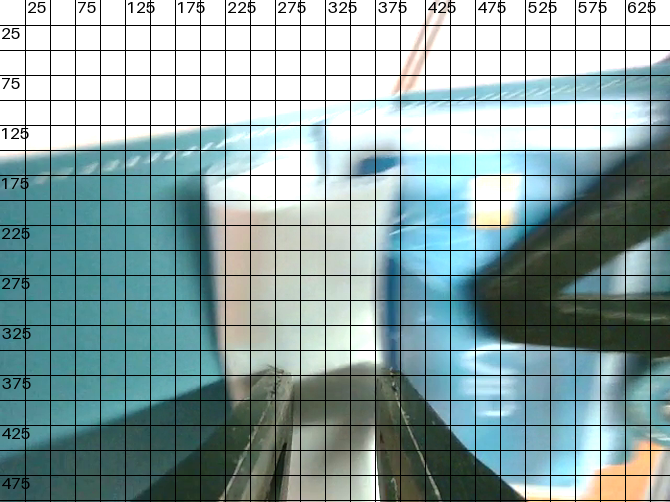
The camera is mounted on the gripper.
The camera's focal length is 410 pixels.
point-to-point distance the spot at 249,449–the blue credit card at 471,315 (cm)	5
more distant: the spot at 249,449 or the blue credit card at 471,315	blue credit card at 471,315
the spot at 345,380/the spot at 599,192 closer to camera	spot at 599,192
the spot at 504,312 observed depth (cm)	8
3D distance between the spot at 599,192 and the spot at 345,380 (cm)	7
